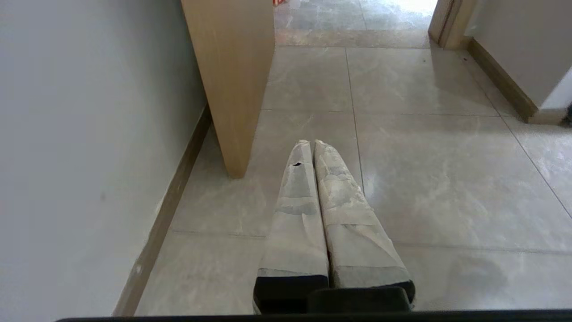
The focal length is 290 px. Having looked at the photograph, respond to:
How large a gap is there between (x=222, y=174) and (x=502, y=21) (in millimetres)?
1449

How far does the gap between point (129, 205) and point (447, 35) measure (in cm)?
173.1

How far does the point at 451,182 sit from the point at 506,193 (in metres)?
0.165

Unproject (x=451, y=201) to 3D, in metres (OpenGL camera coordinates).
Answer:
(0.523, -0.115, -0.920)

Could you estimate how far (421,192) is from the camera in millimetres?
948

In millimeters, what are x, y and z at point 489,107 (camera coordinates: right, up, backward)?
(880, 252, -1255)

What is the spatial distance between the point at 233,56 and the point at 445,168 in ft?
2.614

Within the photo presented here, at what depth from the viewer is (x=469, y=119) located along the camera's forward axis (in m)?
1.201

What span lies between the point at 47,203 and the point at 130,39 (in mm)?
408

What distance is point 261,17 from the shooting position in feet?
4.030

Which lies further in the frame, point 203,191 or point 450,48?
point 450,48

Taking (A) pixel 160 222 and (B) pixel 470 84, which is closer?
(A) pixel 160 222

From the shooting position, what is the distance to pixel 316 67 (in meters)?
1.519

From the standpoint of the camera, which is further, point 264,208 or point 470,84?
point 470,84

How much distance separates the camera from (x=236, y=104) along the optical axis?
848 millimetres

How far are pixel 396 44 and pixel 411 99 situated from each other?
1.823 feet

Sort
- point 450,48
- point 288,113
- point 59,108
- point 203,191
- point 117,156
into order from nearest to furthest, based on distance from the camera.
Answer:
point 59,108
point 117,156
point 203,191
point 288,113
point 450,48

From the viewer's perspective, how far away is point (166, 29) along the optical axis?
0.835m

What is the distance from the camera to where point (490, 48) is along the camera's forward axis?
56.11 inches

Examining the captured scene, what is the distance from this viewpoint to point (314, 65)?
153.4 cm

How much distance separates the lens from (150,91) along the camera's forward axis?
2.518 feet

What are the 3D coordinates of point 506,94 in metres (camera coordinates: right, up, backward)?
(0.987, 0.320, -1.300)

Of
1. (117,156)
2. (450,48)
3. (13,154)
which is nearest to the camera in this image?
(13,154)
